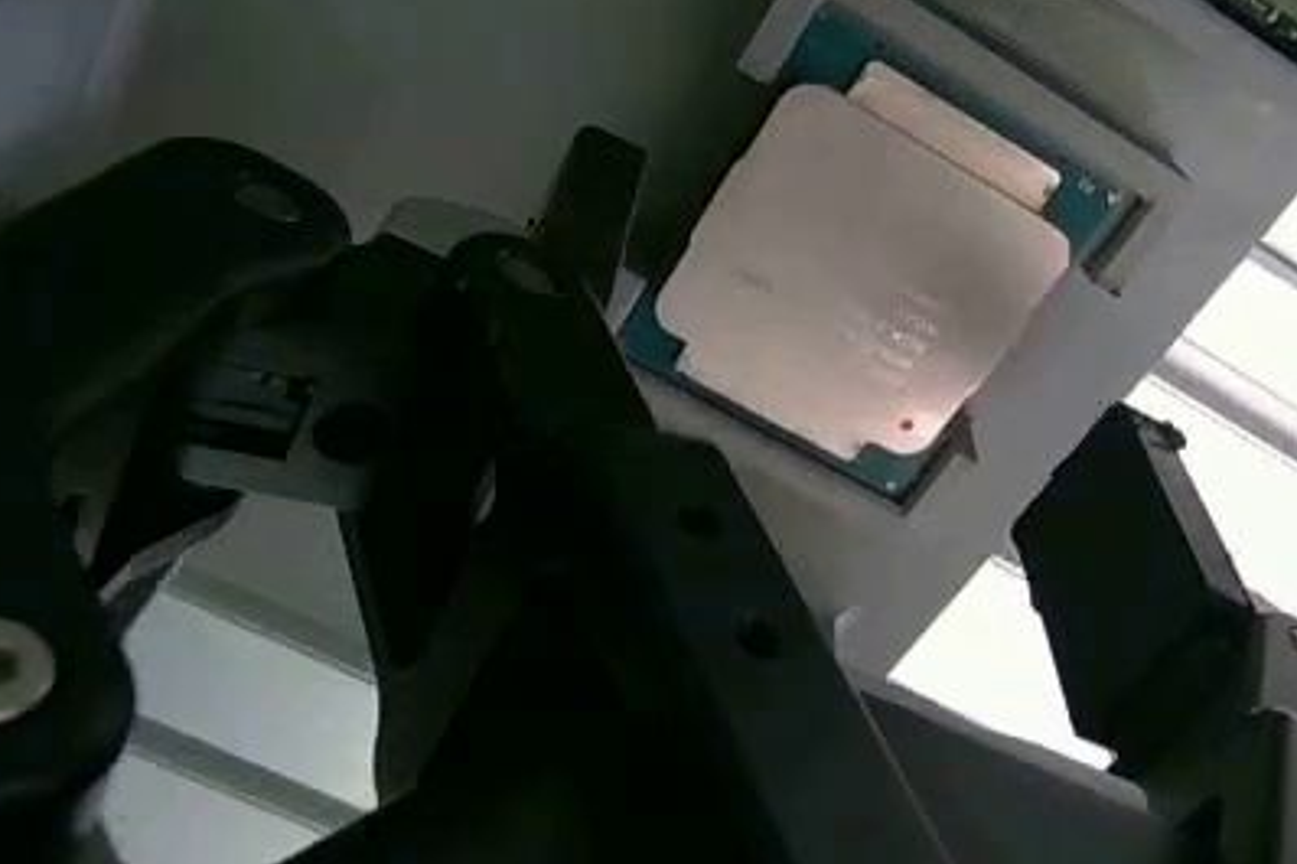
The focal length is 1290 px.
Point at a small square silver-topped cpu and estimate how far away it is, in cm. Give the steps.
Location: (858, 282)
Opposite edges: (773, 423), (948, 140)
Size in pixels = √((948 − 773)² + (423 − 140)²) = 333 px
Actual size ≈ 4.4 cm
Distance = focal length × actual size / size in pixels = 1290 × 4.4 / 333 = 17.0 cm
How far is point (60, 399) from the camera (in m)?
0.075
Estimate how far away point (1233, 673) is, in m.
0.114
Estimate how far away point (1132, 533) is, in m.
0.135
